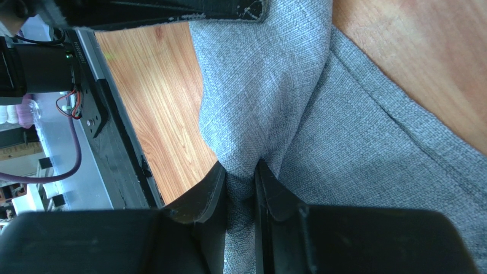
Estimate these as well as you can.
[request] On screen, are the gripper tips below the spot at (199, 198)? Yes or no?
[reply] No
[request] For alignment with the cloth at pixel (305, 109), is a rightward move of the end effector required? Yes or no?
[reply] Yes
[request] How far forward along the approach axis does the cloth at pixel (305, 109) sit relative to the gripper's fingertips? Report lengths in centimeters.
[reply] 0.8 cm
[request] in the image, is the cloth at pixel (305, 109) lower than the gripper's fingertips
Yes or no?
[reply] No
